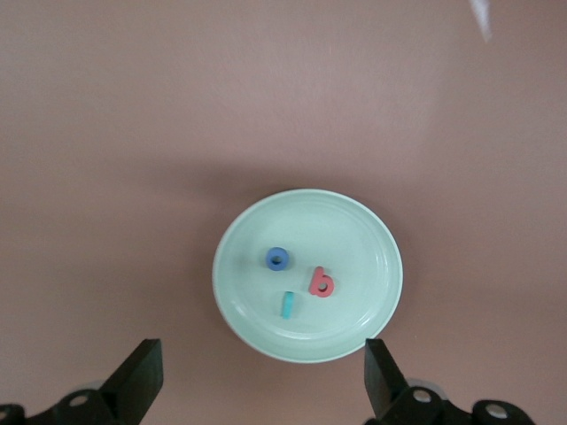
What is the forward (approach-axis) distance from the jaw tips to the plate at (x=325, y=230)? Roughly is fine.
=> Around 20 centimeters forward.
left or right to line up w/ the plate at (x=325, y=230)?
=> I'm going with right.
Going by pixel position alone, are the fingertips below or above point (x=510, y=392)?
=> The fingertips appear above point (x=510, y=392) in the 2D image.
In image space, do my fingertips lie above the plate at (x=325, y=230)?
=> No.
